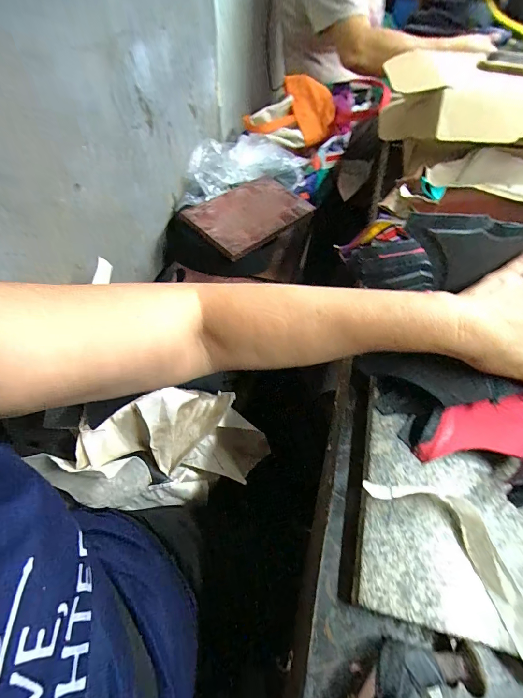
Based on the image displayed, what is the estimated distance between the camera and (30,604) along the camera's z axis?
0.194 metres

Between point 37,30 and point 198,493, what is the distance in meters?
0.713

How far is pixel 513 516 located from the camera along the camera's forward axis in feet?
0.933

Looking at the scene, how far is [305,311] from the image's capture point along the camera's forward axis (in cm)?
26.6

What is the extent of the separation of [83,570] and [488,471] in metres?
0.344

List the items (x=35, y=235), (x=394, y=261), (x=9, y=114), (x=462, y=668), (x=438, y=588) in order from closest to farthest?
1. (x=462, y=668)
2. (x=438, y=588)
3. (x=394, y=261)
4. (x=9, y=114)
5. (x=35, y=235)

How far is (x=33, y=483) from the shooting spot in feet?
0.683

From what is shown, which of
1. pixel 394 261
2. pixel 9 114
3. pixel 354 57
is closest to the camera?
pixel 394 261

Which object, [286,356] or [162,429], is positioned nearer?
[286,356]

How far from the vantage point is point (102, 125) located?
2.269 ft

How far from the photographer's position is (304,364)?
306 millimetres

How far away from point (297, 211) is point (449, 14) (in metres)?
0.909

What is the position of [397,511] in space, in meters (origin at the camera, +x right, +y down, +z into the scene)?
(0.116, 0.138, 0.282)

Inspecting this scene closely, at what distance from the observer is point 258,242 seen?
75.3 cm

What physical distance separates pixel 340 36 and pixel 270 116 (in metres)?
0.238

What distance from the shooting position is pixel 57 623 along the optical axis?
204mm

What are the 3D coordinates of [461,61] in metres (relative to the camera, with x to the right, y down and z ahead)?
(0.332, -0.477, 0.549)

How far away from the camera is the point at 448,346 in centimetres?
26.9

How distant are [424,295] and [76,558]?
331 mm

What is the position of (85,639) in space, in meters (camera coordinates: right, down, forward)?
(-0.117, 0.193, 0.221)

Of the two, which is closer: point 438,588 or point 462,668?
point 462,668

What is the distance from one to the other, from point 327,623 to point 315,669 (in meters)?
0.028

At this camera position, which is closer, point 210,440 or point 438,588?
point 438,588
